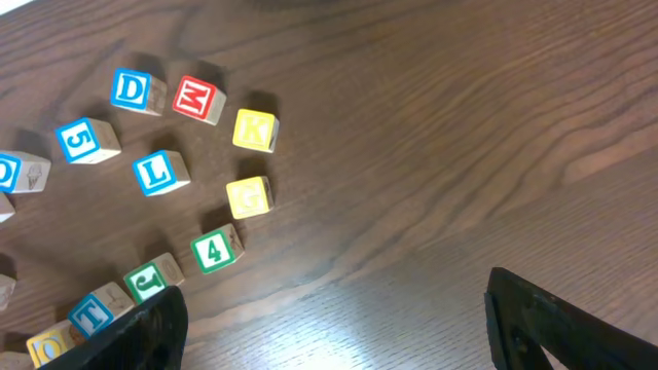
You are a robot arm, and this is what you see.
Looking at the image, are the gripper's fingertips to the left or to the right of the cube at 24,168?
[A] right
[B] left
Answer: [A] right
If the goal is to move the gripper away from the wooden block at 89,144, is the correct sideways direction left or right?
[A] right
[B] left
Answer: [A] right
